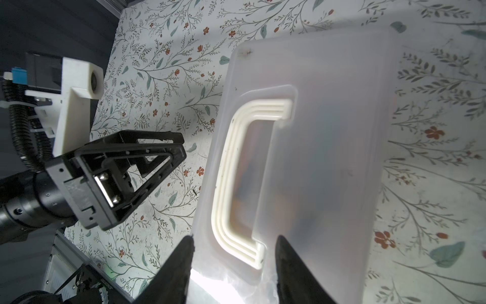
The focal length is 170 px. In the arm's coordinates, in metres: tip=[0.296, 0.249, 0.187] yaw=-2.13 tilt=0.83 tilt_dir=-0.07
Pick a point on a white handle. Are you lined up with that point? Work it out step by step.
White handle: at (242, 246)
Where the gripper would land if lowered straight down: (260, 229)
Error right in the picture ≈ -0.017 m
Error up in the picture ≈ -0.014 m
Picture right, in the arm's axes = (cos(yaw), sin(yaw)) = (cos(-2.13), sin(-2.13)) = (-0.531, -0.848)
Picture up, in the arm's axes = (-sin(yaw), cos(yaw)) = (0.848, -0.531)
Move = error right · picture right + error up · picture up = -0.017 · (-0.531, -0.848) + (-0.014) · (0.848, -0.531) = (-0.003, 0.022) m
Goal = tip + move = (0.296, 0.249) + (-0.003, 0.022) = (0.293, 0.271) m
Distance to move = √((-0.003)² + 0.022²) = 0.022 m
Lined up (within 0.02 m)? 0.022 ≥ 0.02, so no
